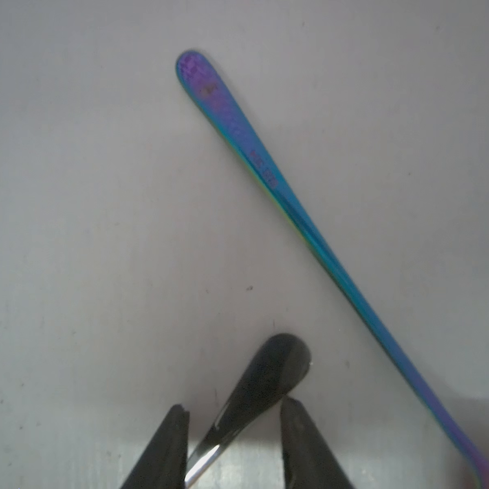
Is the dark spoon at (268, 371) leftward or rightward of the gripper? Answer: right
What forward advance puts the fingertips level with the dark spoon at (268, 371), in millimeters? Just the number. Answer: 7
